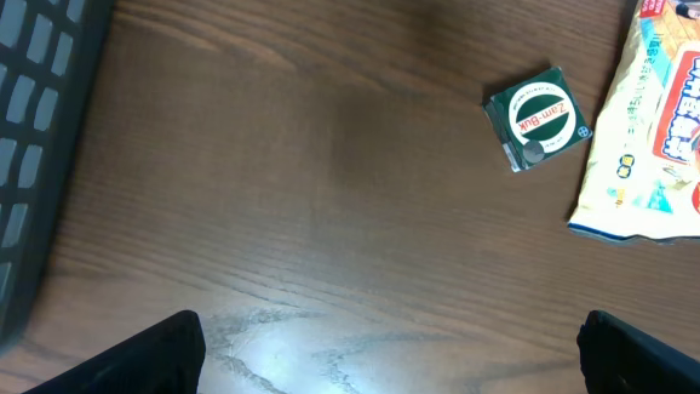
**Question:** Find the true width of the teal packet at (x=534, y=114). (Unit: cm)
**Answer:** 6.6 cm

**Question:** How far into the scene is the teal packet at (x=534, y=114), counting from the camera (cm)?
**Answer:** 30.4 cm

